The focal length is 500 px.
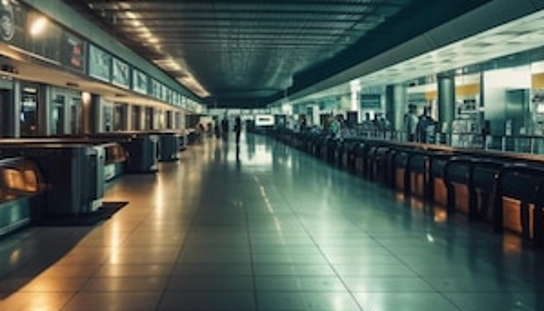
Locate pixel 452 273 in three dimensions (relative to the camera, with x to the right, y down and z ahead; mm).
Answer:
(1917, 1249, 5567)

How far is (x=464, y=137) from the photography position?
20144 millimetres

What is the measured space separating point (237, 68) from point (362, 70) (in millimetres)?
12609

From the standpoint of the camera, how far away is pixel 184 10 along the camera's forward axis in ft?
51.2

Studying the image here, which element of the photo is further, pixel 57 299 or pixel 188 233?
pixel 188 233

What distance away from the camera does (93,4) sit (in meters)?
14.4

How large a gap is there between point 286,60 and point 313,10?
14.3 meters

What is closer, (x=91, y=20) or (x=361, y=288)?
(x=361, y=288)

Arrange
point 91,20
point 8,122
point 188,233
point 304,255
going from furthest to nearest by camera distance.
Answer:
1. point 8,122
2. point 91,20
3. point 188,233
4. point 304,255

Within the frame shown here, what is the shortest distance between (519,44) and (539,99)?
19.6 meters

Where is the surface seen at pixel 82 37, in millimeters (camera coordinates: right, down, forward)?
(-5758, -3606, 14650)

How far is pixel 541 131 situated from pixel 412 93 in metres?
20.0

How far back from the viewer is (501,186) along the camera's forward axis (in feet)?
26.3

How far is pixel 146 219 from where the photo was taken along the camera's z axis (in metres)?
8.54

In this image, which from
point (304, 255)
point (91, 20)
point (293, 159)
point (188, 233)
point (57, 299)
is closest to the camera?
point (57, 299)

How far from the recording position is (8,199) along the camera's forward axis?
7.50m

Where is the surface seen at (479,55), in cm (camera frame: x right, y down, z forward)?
(718, -353, 1755)

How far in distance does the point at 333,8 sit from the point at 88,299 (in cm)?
1332

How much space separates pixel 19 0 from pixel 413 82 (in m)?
24.0

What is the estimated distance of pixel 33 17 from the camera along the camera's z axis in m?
11.0

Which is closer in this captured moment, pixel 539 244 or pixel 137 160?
pixel 539 244

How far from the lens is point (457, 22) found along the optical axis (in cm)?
1347

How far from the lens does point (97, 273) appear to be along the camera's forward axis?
5.38 metres
